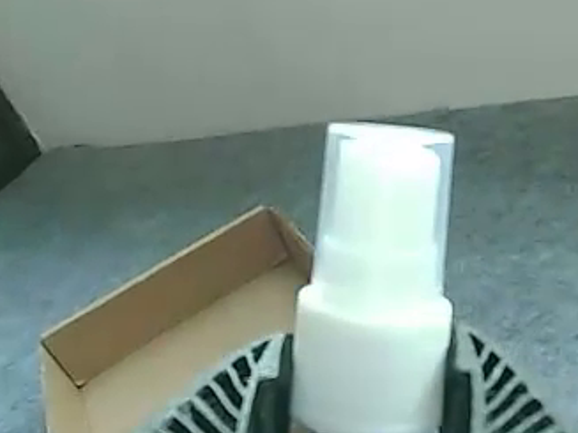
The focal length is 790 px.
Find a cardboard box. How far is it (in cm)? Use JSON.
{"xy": [142, 345], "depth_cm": 48.1}
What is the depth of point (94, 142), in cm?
77.9
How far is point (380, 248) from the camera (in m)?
0.12
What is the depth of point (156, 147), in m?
0.73
